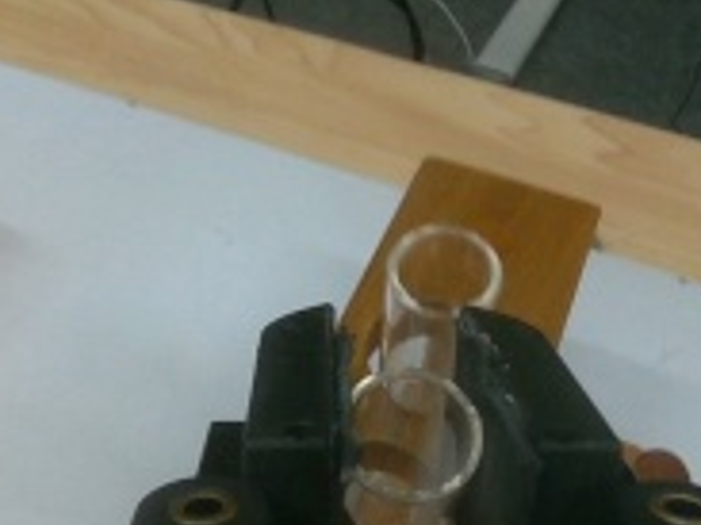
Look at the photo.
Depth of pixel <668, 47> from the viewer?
147.6 centimetres.
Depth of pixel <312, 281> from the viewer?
25.5 centimetres.
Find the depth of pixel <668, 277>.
26.4 centimetres.
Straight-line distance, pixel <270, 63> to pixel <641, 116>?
110.4 centimetres.
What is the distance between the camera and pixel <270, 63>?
36.6 centimetres.
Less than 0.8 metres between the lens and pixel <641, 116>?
Nope.
